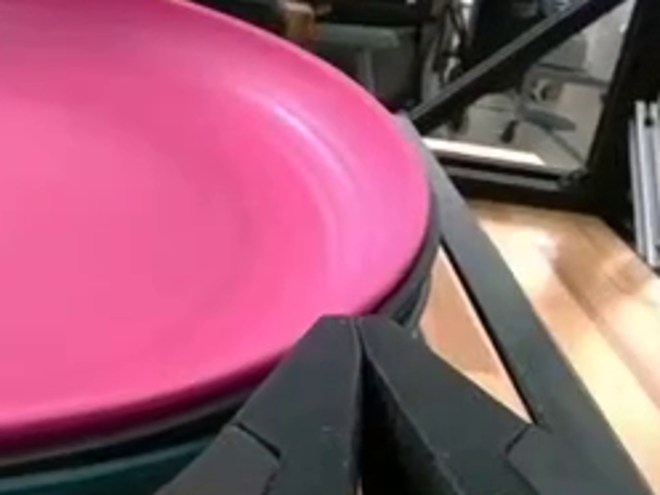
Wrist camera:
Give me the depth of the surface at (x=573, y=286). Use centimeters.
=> About 72.3 cm
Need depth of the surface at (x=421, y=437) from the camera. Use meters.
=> About 0.074 m
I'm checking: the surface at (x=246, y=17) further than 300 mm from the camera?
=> Yep
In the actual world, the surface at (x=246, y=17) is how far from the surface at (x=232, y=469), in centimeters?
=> About 68.5 cm
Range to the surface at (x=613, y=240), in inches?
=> About 33.1 in
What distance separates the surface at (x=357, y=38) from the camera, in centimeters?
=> About 198.2 cm
